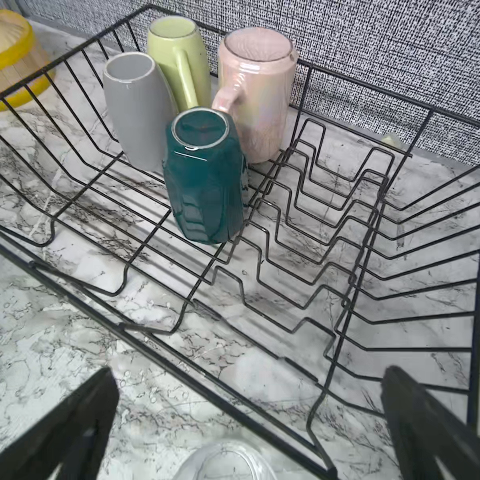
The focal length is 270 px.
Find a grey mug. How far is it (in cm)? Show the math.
Position in the image: (137, 92)
Opposite edges: (112, 121), (174, 101)
Size in the image = √((174 − 112)² + (121 − 101)²) = 65 px
Physical size ≈ 7.0 cm
Distance from the camera = focal length × physical size / size in the image = 270 × 7.0 / 65 = 29.1 cm
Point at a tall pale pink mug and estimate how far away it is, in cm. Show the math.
Position in the image: (257, 52)
Opposite edges: (219, 88), (289, 101)
Size in the image = √((289 − 219)² + (101 − 88)²) = 71 px
Physical size ≈ 7.3 cm
Distance from the camera = focal length × physical size / size in the image = 270 × 7.3 / 71 = 27.8 cm
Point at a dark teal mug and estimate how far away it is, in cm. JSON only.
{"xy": [204, 164], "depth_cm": 20.5}
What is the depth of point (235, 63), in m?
0.26
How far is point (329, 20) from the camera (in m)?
0.36
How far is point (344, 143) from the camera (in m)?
0.43
